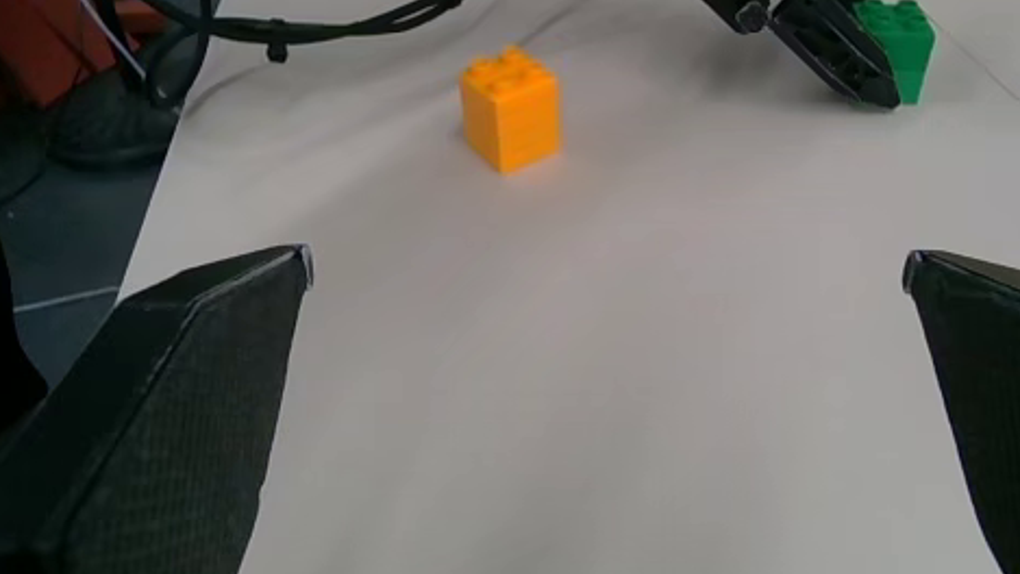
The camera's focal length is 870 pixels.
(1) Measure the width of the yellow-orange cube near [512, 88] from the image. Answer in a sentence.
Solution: For the yellow-orange cube near [512, 88], the width is 3.9 cm.
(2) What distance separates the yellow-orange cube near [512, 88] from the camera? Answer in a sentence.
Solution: The range from the camera to the yellow-orange cube near [512, 88] is 34.3 cm.
